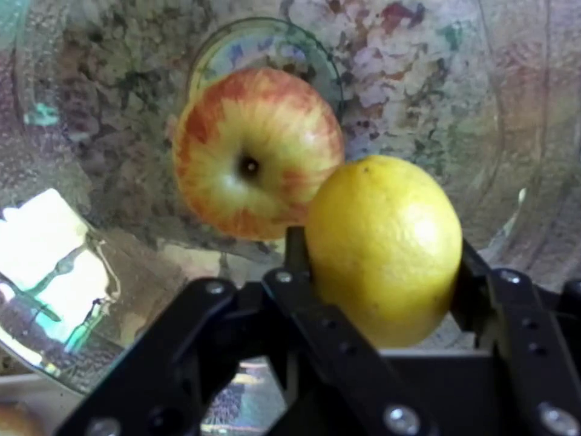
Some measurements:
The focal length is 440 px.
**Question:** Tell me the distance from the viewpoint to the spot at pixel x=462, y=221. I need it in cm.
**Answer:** about 22.3cm

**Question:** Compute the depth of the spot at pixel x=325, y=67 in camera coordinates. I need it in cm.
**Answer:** about 24.1cm

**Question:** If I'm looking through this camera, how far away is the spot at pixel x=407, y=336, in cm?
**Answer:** about 14.3cm

